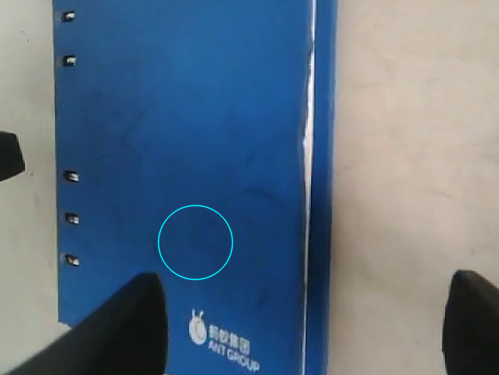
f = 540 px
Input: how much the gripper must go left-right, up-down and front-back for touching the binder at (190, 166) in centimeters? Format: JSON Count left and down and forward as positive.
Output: {"left_cm": 3.8, "down_cm": -0.6, "forward_cm": 7.6}
